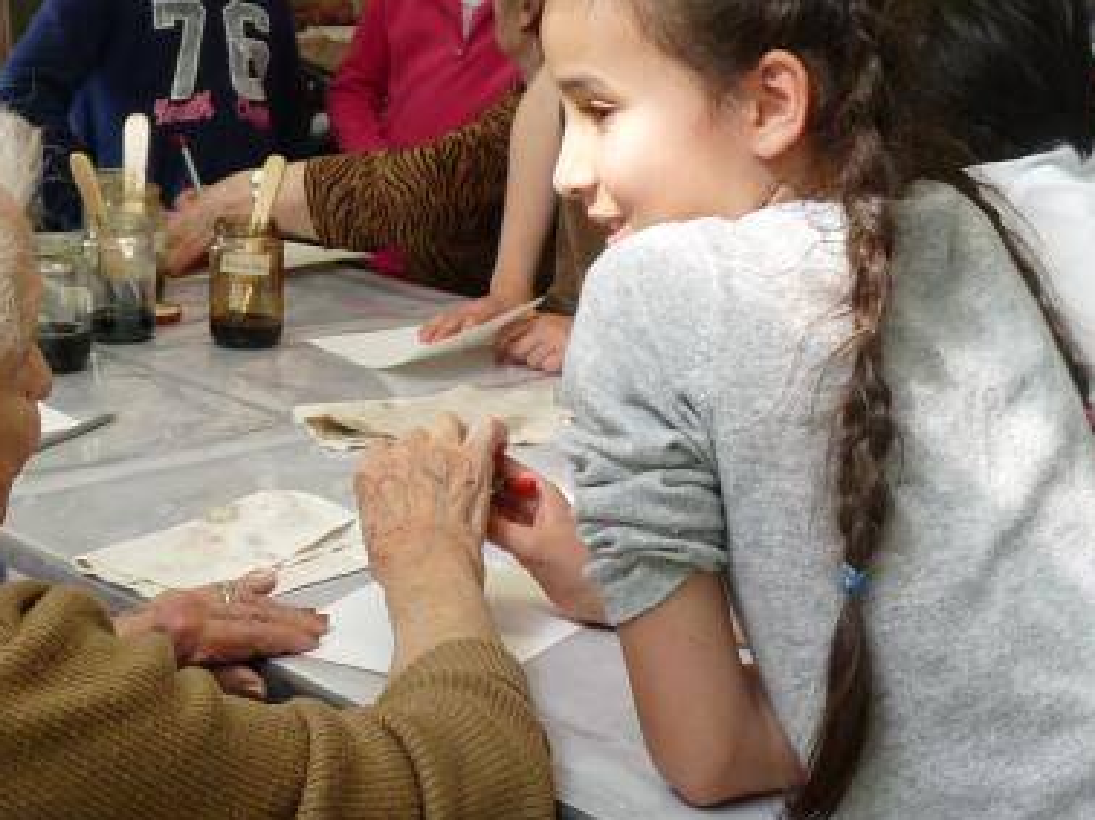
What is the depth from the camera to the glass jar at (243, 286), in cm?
239.3
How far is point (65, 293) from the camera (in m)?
2.28
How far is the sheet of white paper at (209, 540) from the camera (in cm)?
169.0
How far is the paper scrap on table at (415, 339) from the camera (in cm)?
235.4
